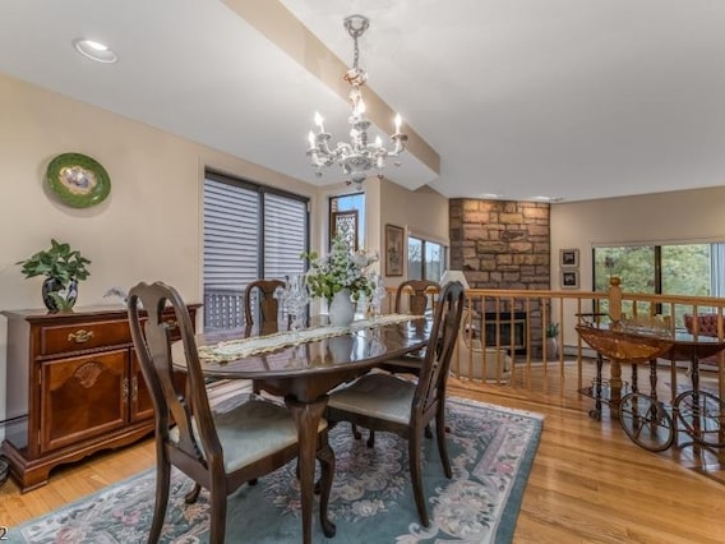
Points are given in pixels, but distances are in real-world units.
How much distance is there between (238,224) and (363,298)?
2074 mm

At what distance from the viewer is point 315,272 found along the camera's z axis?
6.73 feet

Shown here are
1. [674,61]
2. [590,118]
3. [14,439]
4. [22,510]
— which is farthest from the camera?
[590,118]

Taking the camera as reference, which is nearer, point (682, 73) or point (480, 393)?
point (682, 73)

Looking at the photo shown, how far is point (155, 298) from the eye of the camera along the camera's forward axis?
1172 mm

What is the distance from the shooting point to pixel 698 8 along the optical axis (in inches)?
78.6

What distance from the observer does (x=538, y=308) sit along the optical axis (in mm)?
6845

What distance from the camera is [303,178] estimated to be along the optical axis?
4363mm

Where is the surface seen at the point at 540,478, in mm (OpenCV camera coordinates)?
(971, 1131, 2062)

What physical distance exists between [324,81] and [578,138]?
9.62ft

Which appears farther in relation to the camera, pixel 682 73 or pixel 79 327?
pixel 682 73

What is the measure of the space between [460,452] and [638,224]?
6.26 meters

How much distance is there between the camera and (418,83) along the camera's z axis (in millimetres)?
2690

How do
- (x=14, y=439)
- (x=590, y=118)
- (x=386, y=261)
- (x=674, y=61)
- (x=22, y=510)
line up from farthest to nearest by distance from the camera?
(x=386, y=261)
(x=590, y=118)
(x=674, y=61)
(x=14, y=439)
(x=22, y=510)

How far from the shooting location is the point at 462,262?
6461mm

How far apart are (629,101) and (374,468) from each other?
11.2ft

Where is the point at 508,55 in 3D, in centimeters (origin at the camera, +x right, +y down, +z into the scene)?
(93, -138, 239)

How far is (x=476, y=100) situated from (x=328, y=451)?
9.13ft

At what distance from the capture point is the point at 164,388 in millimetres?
1280

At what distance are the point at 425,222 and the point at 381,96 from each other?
117 inches

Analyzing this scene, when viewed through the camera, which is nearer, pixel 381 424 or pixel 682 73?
pixel 381 424

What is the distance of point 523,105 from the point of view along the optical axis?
311cm

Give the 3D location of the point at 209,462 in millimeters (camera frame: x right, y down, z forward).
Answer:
(-510, 635, 1202)
